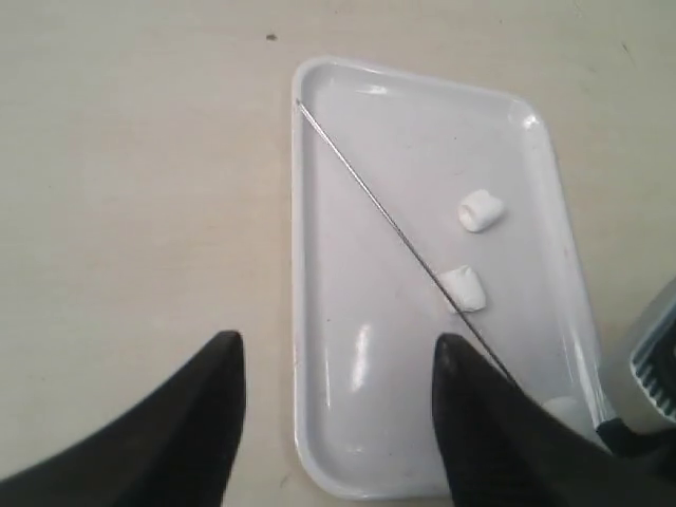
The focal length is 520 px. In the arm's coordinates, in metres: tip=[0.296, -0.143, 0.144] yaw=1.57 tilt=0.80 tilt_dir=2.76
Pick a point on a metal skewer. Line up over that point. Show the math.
Metal skewer: pixel (370, 195)
Spot straight below the gripper: (225, 401)
Offset right in the image ≈ 0.081 m
Offset up in the image ≈ 0.125 m
Image right, in the arm's axes = (cos(yaw), sin(yaw)) = (cos(1.57), sin(1.57)) = (0.001, 1.000)
Image up, in the arm's axes = (-sin(yaw), cos(yaw)) = (-1.000, 0.001)
Move = offset right * image right + offset up * image up = 0.081 * (0.001, 1.000) + 0.125 * (-1.000, 0.001) = (-0.125, 0.081) m
New position = tip + move = (0.296, -0.143) + (-0.125, 0.081) = (0.171, -0.062) m
Distance to move = sqrt((-0.125)^2 + 0.081^2) = 0.149 m
Lined up already (within 0.02 m)? 0.149 >= 0.02, so no
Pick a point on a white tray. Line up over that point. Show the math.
White tray: pixel (354, 243)
Spot straight below the gripper: (225, 401)
Offset right in the image ≈ 0.070 m
Offset up in the image ≈ 0.091 m
Image right, in the arm's axes = (cos(yaw), sin(yaw)) = (cos(1.57), sin(1.57)) = (0.001, 1.000)
Image up, in the arm's axes = (-sin(yaw), cos(yaw)) = (-1.000, 0.001)
Move = offset right * image right + offset up * image up = 0.070 * (0.001, 1.000) + 0.091 * (-1.000, 0.001) = (-0.091, 0.070) m
New position = tip + move = (0.296, -0.143) + (-0.091, 0.070) = (0.205, -0.073) m
Distance to move = sqrt((-0.091)^2 + 0.070^2) = 0.115 m
Lined up already (within 0.02 m)? 0.115 >= 0.02, so no
